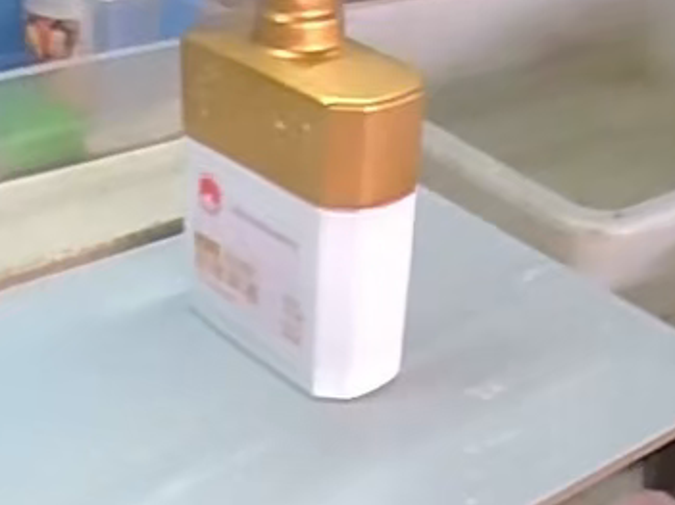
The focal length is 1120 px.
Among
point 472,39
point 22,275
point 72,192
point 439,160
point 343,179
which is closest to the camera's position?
point 343,179

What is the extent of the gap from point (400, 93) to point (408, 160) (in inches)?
1.18

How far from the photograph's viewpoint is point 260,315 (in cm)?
46.9

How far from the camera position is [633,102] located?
3.409 ft

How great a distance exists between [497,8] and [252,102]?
60.2cm

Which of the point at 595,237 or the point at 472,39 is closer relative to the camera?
the point at 595,237

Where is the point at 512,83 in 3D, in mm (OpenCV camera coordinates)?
(158, -153, 1019)

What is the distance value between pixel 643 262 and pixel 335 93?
28.5 cm

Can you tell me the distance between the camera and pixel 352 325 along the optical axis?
1.463ft

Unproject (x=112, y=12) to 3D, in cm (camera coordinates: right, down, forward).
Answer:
(-13.1, -13.9, 64.7)

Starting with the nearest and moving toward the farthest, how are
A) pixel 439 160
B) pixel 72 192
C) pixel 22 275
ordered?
pixel 22 275, pixel 72 192, pixel 439 160

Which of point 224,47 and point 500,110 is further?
point 500,110

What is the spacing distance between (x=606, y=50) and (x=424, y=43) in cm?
17.6

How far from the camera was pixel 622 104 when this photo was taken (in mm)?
1039

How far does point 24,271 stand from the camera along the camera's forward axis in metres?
0.528

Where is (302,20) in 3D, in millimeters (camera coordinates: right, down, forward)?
(-13, -88, 426)

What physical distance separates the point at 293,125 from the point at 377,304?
0.275ft

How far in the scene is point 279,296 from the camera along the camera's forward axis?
45.6 centimetres

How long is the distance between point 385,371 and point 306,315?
0.047m

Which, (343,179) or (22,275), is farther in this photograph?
(22,275)

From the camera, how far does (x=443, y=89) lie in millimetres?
1006

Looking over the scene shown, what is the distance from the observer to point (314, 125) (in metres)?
0.408

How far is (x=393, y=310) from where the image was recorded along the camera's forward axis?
459mm
